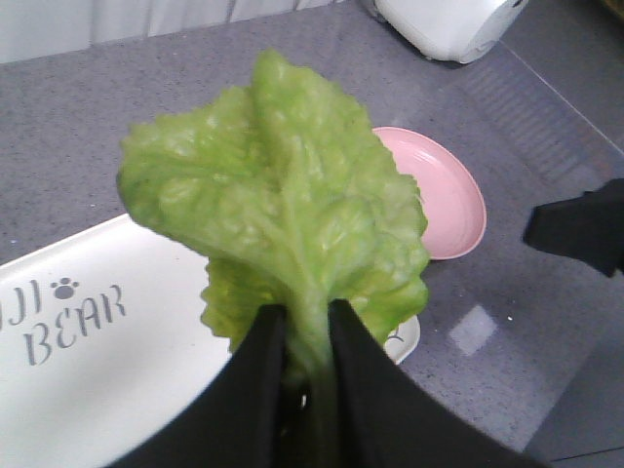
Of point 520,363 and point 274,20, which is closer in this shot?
point 520,363

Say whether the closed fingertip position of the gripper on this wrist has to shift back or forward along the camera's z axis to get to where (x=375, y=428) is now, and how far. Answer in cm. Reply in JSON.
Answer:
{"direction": "back", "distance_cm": 5.3}

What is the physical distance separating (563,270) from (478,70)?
0.405 metres

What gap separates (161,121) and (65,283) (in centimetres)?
33.8

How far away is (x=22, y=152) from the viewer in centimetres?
47.5

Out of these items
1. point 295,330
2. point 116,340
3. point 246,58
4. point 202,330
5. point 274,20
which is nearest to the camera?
point 295,330

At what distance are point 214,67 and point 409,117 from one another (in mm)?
294

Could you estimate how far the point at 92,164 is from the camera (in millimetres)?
494

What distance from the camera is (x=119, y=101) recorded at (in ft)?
1.824

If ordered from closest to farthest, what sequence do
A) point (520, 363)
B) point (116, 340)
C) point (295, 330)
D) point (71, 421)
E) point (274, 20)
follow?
1. point (295, 330)
2. point (71, 421)
3. point (116, 340)
4. point (520, 363)
5. point (274, 20)

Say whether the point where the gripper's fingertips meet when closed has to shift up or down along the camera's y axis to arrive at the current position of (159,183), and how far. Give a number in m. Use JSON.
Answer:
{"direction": "up", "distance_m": 0.038}

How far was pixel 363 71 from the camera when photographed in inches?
29.75

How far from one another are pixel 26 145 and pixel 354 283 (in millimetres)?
461

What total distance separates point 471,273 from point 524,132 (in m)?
0.348

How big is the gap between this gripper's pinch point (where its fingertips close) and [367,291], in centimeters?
2.2

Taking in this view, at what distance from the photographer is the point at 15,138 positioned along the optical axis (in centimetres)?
48.1

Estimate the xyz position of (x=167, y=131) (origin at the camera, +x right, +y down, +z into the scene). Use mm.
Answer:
(-38, -24, 139)

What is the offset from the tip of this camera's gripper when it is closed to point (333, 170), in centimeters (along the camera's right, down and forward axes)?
(0.9, -4.3, 2.0)

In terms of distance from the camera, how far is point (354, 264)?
12.5cm

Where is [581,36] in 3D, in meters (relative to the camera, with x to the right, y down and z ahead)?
(0.649, -0.410, 1.121)

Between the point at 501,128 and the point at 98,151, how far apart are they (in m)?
0.622

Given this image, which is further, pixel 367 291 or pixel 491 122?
pixel 491 122

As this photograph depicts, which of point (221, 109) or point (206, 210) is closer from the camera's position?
point (206, 210)

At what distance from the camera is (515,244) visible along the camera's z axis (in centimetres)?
65.3

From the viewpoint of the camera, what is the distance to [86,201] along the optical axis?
46.8 centimetres

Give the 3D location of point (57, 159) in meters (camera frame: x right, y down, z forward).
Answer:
(-0.242, -0.054, 0.484)

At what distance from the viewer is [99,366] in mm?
392
